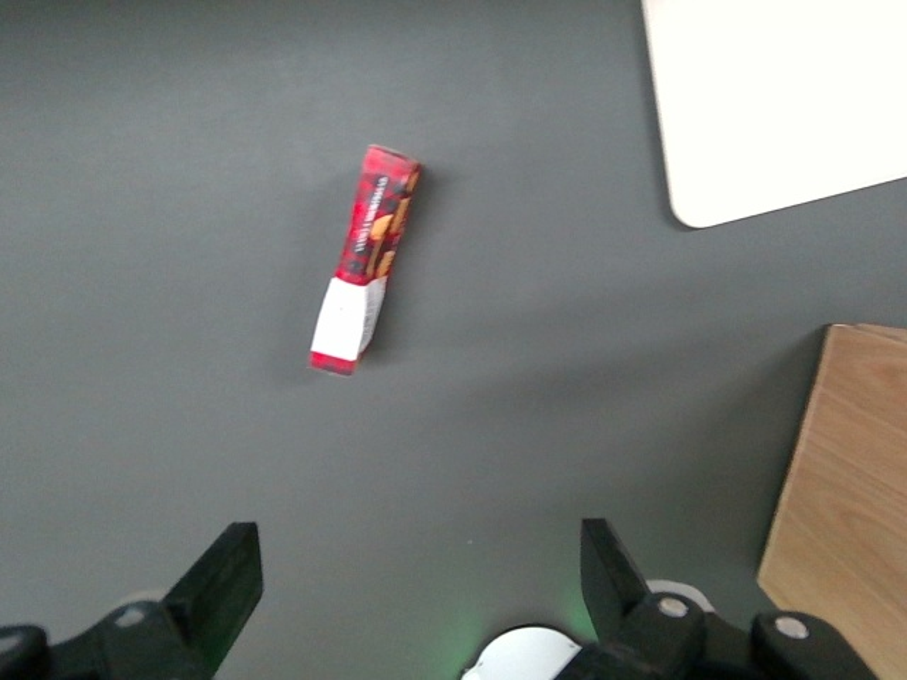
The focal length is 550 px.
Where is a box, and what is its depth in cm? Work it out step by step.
Location: (366, 258)
Edges: (331, 372), (396, 151)
Apparent size = sqrt((396 - 331)^2 + (372 - 151)^2) = 230 px
True size: about 22.4 cm
Depth = focal length * true size / apparent size = 550 * 22.4 / 230 = 53.6 cm
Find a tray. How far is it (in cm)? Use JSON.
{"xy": [792, 101], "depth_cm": 55.4}
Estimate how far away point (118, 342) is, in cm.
60.9
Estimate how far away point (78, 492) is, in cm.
65.8
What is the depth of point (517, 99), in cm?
55.4
